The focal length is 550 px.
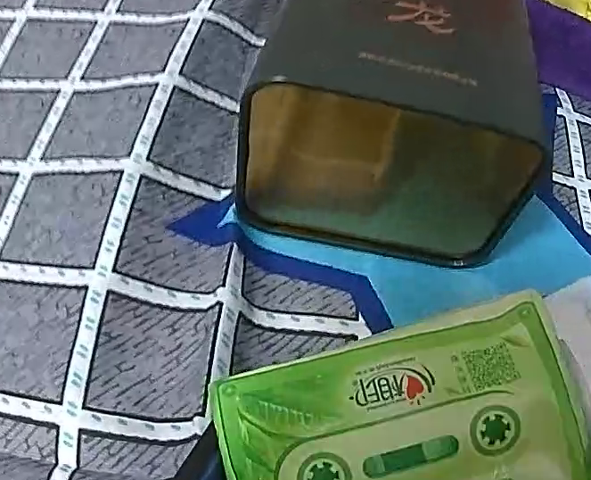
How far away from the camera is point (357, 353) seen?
0.340 feet

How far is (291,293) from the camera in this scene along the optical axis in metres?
0.161

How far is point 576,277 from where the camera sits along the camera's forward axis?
17.3cm

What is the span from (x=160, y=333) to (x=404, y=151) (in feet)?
0.265

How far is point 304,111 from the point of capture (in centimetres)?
13.0

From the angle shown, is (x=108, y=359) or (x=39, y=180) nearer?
(x=108, y=359)

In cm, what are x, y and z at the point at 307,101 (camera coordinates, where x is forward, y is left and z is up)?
(12.8, -0.2, 3.3)

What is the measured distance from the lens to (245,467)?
95 millimetres

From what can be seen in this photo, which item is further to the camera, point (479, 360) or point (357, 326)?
point (357, 326)

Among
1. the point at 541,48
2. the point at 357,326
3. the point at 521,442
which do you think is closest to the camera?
the point at 521,442

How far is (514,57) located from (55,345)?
15.0cm

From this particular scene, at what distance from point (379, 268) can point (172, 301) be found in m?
0.064

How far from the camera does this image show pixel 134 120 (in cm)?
18.2

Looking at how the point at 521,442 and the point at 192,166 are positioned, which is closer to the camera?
the point at 521,442

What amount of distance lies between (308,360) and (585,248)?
0.429 feet

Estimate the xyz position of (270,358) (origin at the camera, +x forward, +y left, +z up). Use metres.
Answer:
(0.148, 0.007, -0.032)

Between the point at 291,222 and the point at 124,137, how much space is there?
65 mm

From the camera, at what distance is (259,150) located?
5.72 inches

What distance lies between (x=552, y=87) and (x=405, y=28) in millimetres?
131

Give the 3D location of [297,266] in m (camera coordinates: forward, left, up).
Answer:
(0.167, -0.001, -0.008)

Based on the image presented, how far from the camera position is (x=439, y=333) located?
104 mm

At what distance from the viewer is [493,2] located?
156mm

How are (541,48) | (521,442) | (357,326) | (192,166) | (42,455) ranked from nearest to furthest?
(521,442)
(42,455)
(357,326)
(192,166)
(541,48)
